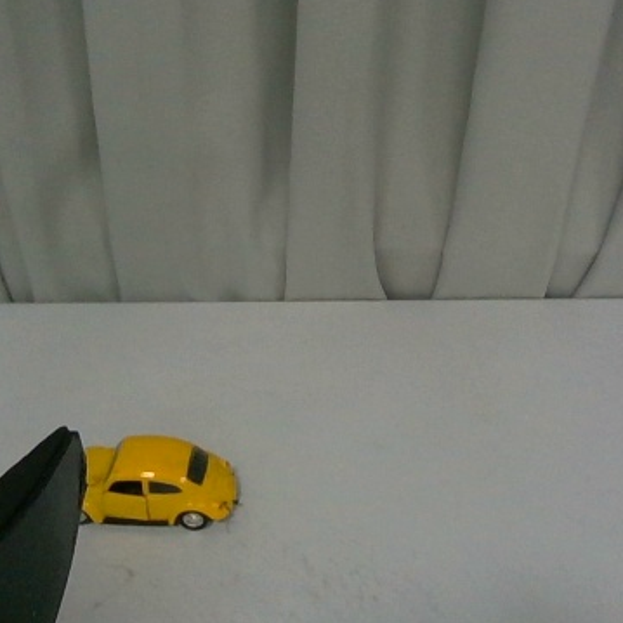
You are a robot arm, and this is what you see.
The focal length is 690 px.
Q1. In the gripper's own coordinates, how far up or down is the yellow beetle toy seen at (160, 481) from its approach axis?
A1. down 22.0 cm

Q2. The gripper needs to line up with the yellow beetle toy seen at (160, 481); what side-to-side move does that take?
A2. left 7.3 cm

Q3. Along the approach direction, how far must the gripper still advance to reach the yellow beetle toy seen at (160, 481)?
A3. 19.8 cm

